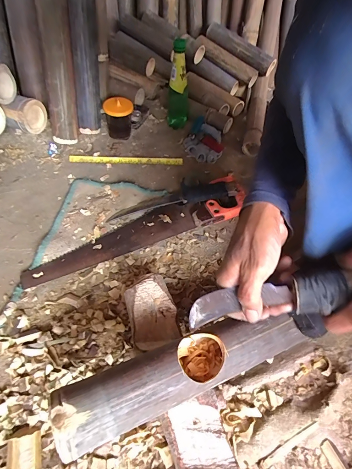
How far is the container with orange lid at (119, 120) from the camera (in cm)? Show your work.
Edge pixels: (118, 96), (118, 139)
True size ≈ 12.1 cm
Size in the image = 139 - 96 = 43 px
Focal length ≈ 280 px
Depth = focal length * true size / size in the image = 280 * 12.1 / 43 = 78.8 cm
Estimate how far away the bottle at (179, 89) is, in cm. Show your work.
Edge pixels: (180, 37), (177, 129)
True size ≈ 25.1 cm
Size in the image = sqrt((180 - 177)^2 + (129 - 37)^2) = 92 px
Depth = focal length * true size / size in the image = 280 * 25.1 / 92 = 76.4 cm
